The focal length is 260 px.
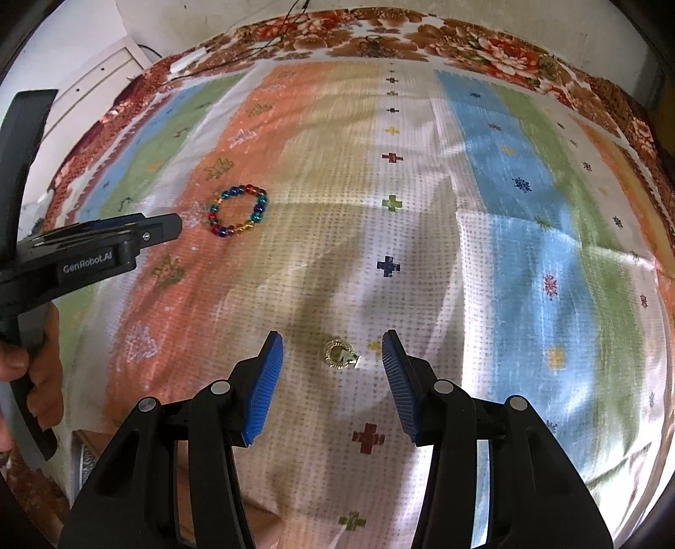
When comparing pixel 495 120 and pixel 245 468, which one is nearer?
pixel 245 468

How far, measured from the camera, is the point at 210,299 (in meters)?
0.19

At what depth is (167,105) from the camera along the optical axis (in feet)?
1.35

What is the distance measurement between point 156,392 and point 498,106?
561 mm

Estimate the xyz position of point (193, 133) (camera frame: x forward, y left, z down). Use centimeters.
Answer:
(31.4, 22.4, -22.3)

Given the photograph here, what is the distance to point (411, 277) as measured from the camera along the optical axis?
0.18 meters

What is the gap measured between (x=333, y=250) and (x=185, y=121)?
0.40 meters

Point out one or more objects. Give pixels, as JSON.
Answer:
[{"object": "white cabinet", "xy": [97, 80]}, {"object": "small gold ring", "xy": [340, 356]}]

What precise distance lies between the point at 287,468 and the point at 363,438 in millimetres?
52

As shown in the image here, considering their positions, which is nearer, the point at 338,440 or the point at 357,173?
the point at 338,440

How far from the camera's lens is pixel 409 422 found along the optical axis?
0.239 feet

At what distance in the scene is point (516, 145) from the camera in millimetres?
240

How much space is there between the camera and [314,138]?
0.26 meters

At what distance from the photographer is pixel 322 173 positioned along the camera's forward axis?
9.10 inches

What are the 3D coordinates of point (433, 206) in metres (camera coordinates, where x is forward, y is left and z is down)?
(0.199, -0.080, -0.058)

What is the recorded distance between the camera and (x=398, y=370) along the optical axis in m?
0.09

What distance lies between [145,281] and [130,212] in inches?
4.95

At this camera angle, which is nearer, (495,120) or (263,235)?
(263,235)
